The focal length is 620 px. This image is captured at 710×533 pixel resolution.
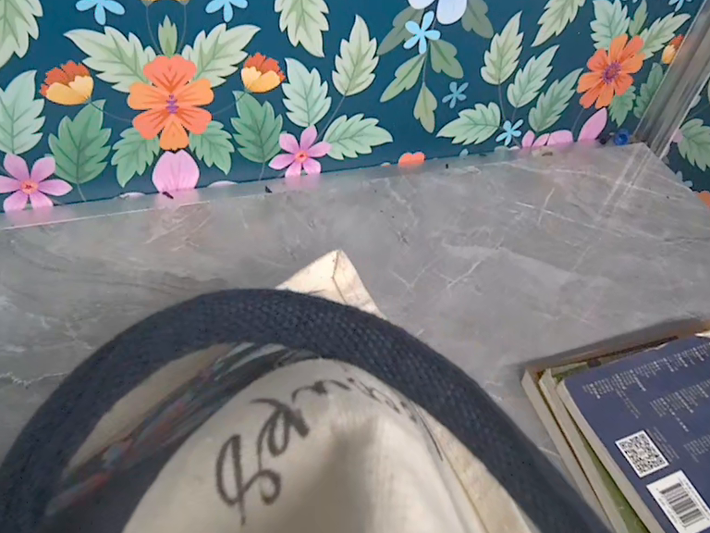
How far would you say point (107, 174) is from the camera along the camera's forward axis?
1.826 feet

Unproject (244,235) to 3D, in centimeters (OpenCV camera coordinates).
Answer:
(-9.6, -2.5, 54.6)

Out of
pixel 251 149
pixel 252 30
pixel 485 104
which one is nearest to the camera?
pixel 252 30

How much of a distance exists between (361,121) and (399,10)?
0.11 m

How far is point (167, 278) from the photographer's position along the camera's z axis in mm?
508

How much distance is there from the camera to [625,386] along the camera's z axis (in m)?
0.43

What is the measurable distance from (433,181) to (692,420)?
33.0 cm

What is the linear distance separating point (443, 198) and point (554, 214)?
0.390ft

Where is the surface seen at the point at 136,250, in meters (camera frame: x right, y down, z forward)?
(-0.181, -0.013, 0.519)

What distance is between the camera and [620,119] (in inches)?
29.97

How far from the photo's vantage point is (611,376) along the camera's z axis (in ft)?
1.44

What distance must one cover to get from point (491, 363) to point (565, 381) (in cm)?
7.6

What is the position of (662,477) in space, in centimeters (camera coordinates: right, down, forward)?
(19.7, 12.7, 39.2)

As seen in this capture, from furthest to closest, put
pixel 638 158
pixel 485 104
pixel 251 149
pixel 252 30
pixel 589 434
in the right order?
pixel 638 158 > pixel 485 104 > pixel 251 149 > pixel 252 30 > pixel 589 434

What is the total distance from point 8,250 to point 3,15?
0.17 m

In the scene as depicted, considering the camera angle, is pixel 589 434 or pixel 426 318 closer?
pixel 589 434

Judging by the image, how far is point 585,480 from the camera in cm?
42.6

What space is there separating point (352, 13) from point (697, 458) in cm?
42.1

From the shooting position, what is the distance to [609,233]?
63.8 cm

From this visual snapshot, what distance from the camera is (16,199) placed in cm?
54.0

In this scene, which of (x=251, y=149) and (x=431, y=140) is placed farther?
(x=431, y=140)

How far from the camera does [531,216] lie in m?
0.63

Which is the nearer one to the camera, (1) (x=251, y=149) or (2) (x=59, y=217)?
(2) (x=59, y=217)
